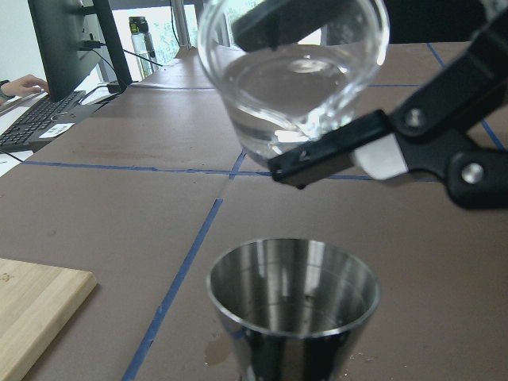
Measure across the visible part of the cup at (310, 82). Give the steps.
Actual size ≈ 5.0 cm
Edges: (212, 82), (368, 82)
Size in pixels = 368 - 212 = 156 px
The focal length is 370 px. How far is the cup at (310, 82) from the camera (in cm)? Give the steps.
Distance = focal length · actual size / size in pixels = 370 · 5.0 / 156 = 11.9 cm
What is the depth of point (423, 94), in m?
0.104
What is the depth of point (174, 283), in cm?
38.9
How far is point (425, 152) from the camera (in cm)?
10.5
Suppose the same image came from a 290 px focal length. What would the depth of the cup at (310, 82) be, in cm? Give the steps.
Distance = focal length · actual size / size in pixels = 290 · 5.0 / 156 = 9.3 cm
